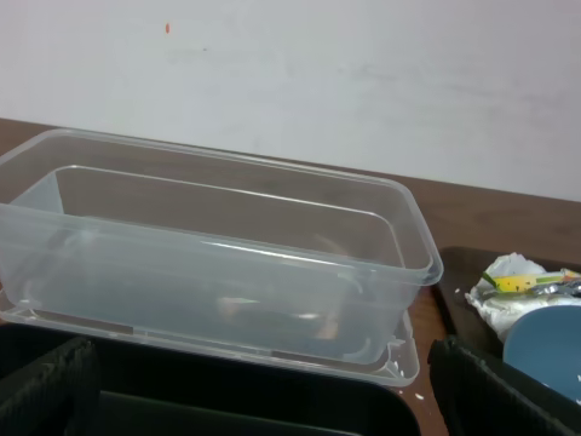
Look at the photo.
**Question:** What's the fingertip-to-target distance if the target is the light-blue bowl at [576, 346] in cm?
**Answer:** 33.1cm

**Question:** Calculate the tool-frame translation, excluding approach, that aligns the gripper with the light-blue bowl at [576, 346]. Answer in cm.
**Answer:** 24.7cm right and 15.2cm down

